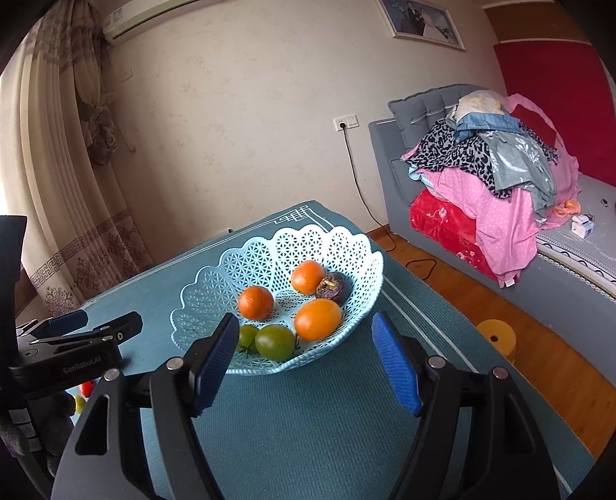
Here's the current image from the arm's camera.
camera-to-dark wrinkled fruit at (332,287) distance (cm)	23
the pale blue lattice basket at (200,284) distance to camera (cm)	27
straight-line distance the pale blue lattice basket at (200,284) to the yellow stool at (496,339) (cm)	97
depth to pixel (469,177) (cm)	90
farther from lens, pixel (192,78) or the yellow stool at (496,339)	pixel (192,78)
front-most of pixel (297,254), pixel (253,165)	pixel (297,254)
pixel (163,375) camera range (cm)	6
pixel (337,400) distance from lens (cm)	16
